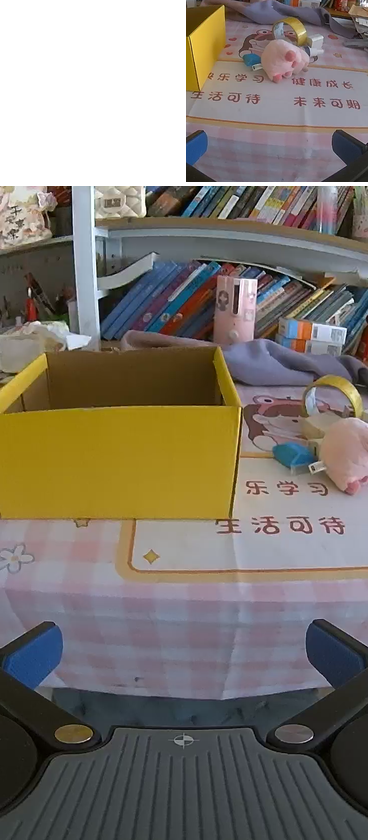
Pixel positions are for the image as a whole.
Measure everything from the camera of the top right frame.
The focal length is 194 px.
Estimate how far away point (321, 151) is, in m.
0.278
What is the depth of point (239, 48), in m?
0.518
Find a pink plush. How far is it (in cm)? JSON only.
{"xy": [284, 61], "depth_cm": 36.8}
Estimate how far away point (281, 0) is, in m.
0.769
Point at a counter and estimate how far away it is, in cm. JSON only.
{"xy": [275, 120], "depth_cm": 32.0}
